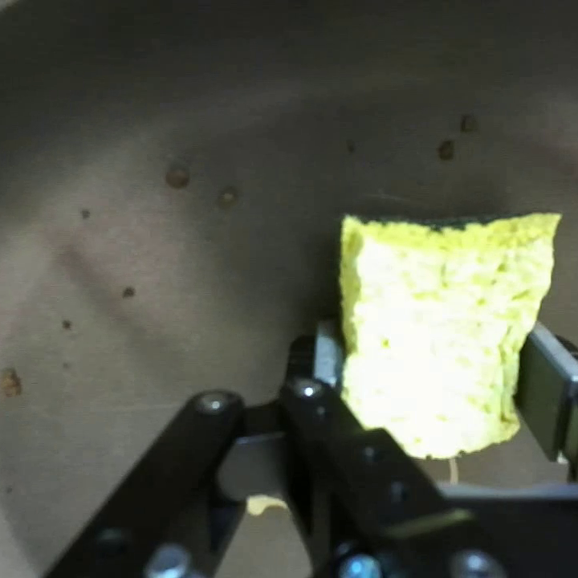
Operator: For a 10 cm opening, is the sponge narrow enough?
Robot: Yes
